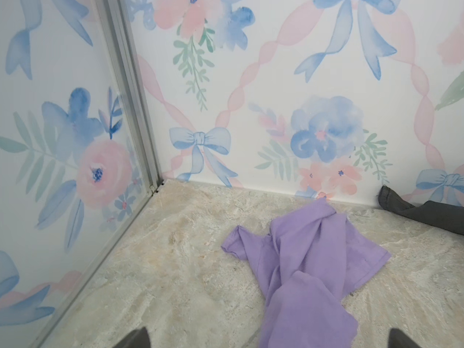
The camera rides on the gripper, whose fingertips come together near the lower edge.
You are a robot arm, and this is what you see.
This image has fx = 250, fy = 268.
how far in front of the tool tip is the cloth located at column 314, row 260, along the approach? ~24.3 cm
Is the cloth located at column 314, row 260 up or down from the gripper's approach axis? Down
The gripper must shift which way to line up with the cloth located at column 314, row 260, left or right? Right
